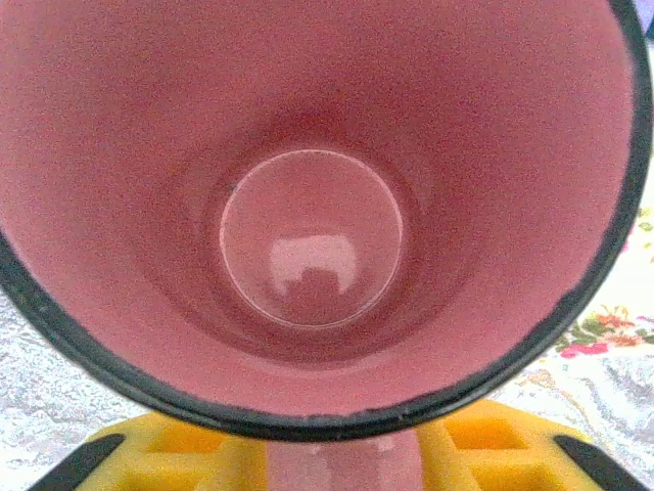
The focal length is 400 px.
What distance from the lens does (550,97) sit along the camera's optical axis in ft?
0.202

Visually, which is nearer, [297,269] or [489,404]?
[489,404]

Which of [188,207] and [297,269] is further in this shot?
[297,269]

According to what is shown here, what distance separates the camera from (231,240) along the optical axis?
0.139 meters

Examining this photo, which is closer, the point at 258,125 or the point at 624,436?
the point at 258,125

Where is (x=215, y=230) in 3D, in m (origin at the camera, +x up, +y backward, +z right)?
(0.005, -0.132, -0.039)

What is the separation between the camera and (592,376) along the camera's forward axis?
16.2 cm

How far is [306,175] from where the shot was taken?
0.467 feet

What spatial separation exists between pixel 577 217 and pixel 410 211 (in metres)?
0.078

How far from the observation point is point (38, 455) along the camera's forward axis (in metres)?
0.148

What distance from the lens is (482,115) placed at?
77 mm

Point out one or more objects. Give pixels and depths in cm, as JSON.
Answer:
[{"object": "pink mug", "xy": [312, 235], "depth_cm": 14.2}]

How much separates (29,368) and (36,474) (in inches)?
1.50

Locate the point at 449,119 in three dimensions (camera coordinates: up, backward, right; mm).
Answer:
(28, -87, 26)

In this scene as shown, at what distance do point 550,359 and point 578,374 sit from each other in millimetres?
13

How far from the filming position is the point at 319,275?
0.459 feet

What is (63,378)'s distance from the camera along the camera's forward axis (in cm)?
15.3
